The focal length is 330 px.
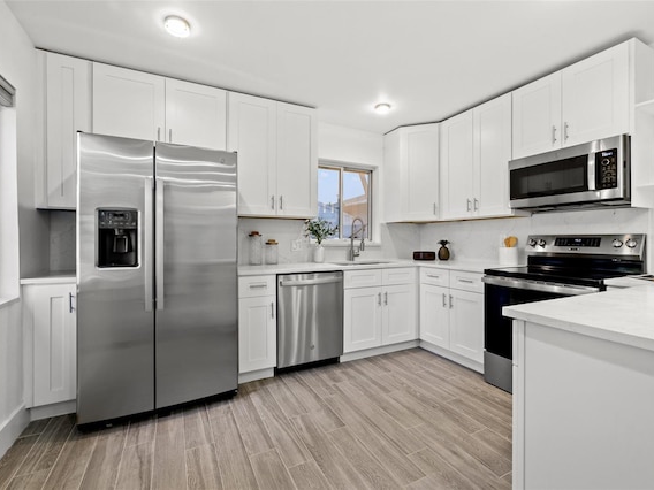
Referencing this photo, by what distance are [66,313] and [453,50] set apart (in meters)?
3.16

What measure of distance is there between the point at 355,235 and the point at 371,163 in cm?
90

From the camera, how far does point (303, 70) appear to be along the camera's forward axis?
264cm

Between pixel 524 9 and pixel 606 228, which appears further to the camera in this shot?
pixel 606 228

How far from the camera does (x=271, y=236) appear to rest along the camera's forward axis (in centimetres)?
347

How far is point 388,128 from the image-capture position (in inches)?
153

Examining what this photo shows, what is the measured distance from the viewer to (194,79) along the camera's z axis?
2.78m

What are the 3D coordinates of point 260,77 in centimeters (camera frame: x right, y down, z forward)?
(-55, -139, 275)

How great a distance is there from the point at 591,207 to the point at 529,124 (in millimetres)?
821

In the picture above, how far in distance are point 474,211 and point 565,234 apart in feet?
2.53

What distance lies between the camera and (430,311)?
335cm

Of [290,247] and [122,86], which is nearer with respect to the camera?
[122,86]

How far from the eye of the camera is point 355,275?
318 cm

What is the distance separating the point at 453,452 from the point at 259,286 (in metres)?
1.77

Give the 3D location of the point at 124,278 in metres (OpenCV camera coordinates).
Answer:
(-1.29, 0.22, 2.13)

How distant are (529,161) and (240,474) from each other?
117 inches

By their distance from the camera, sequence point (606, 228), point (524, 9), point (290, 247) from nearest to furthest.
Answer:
point (524, 9) → point (606, 228) → point (290, 247)

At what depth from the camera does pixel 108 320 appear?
82.5 inches

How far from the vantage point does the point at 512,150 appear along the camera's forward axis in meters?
2.82

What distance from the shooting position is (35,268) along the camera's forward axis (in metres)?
2.33

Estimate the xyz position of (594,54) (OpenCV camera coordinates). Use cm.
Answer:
(191, -136, 231)

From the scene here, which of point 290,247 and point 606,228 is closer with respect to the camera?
point 606,228

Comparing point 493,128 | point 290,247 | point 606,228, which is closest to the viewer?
point 606,228
